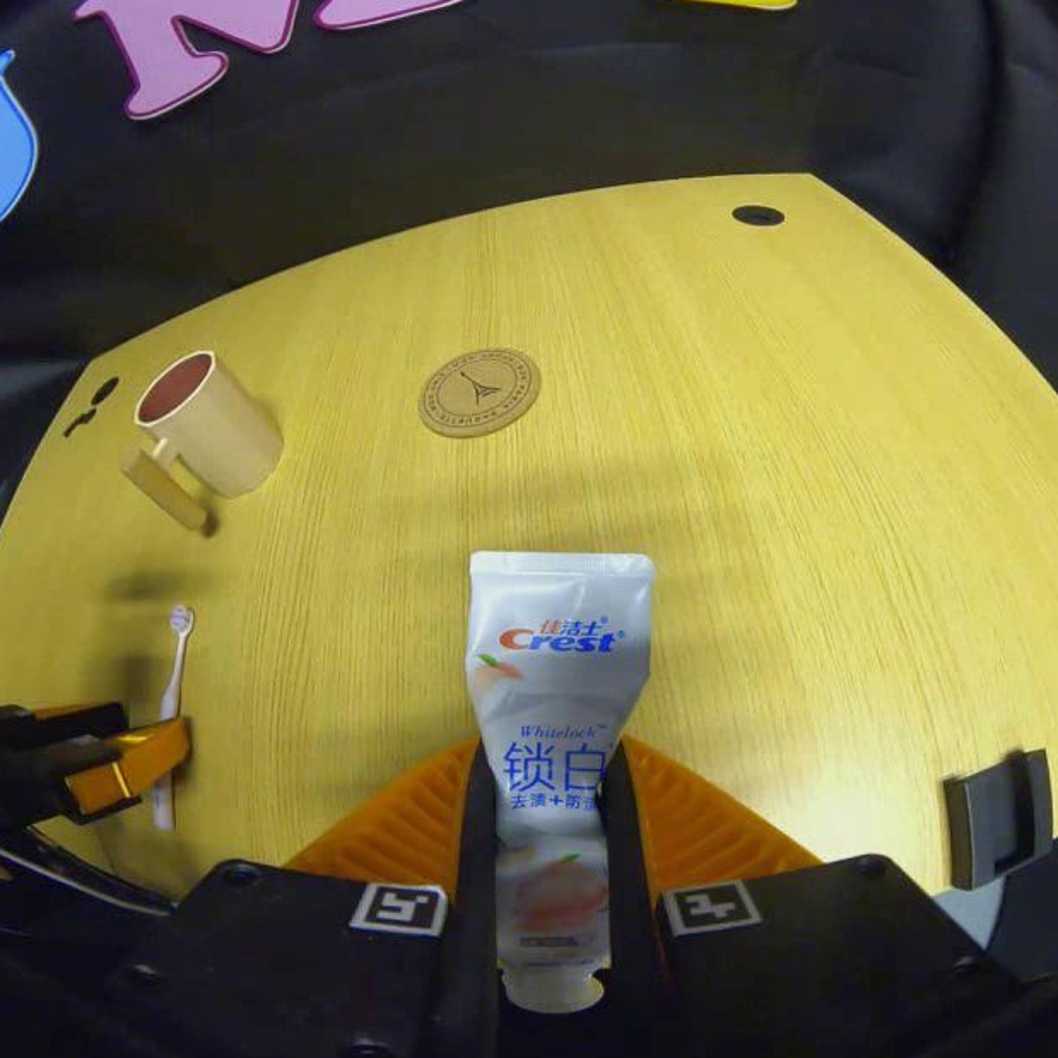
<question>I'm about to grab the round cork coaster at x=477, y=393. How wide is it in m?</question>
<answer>0.091 m</answer>
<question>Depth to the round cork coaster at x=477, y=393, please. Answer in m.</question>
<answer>0.395 m</answer>
